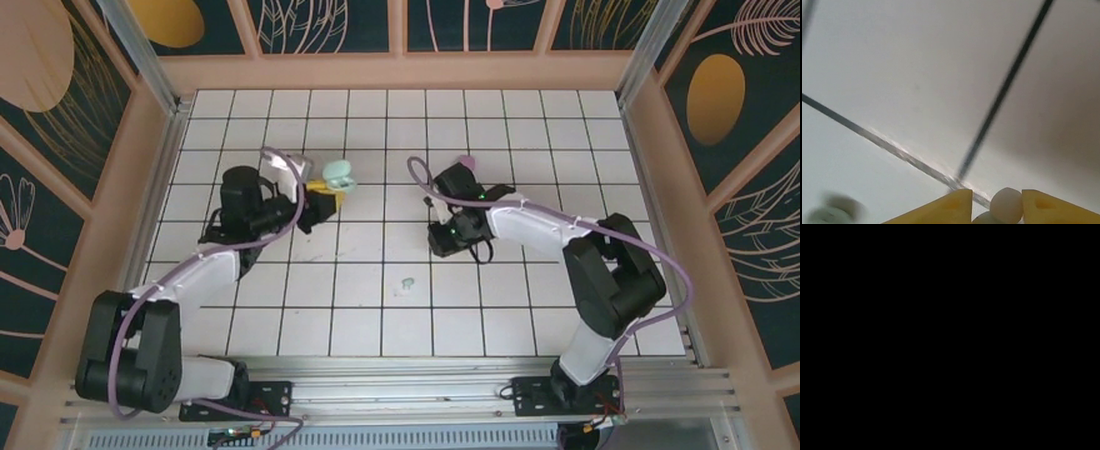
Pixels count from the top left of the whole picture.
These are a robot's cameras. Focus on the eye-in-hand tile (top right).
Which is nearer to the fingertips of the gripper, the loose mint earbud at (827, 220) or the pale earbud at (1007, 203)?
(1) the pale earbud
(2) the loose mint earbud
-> (1) the pale earbud
